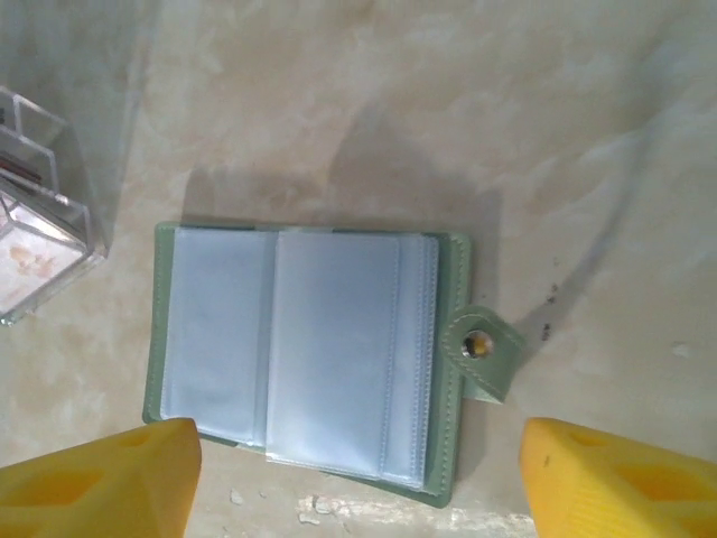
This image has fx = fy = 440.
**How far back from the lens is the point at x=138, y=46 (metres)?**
0.250 m

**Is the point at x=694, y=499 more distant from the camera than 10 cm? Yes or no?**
no

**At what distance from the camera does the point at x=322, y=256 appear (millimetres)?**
186 mm

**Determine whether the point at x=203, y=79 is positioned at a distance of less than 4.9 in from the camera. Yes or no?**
no

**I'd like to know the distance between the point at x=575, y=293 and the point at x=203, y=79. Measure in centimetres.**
20.4 cm

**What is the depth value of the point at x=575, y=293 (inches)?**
6.0 in

